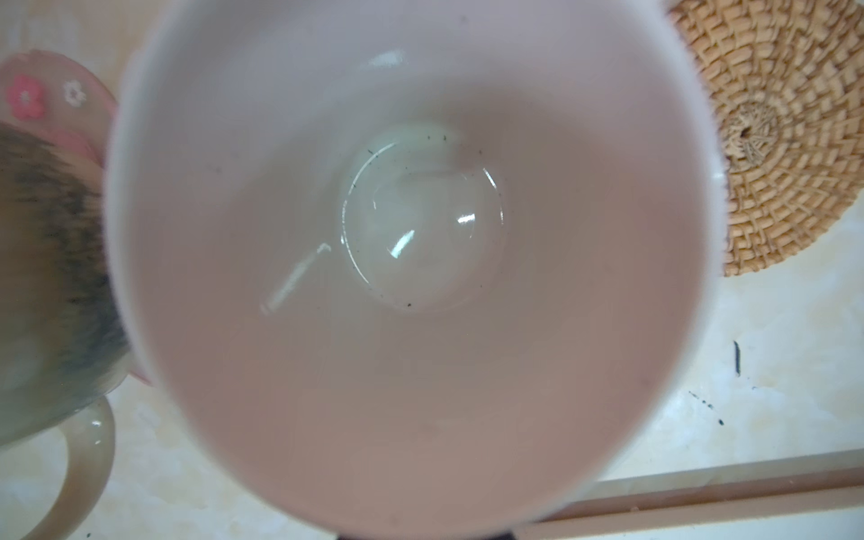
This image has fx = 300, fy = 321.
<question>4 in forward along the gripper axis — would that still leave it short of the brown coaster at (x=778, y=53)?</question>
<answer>No</answer>
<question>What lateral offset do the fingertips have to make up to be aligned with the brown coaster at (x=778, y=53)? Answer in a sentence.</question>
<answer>The TCP must translate sideways to align with the brown coaster at (x=778, y=53), by 5.3 in to the right.</answer>
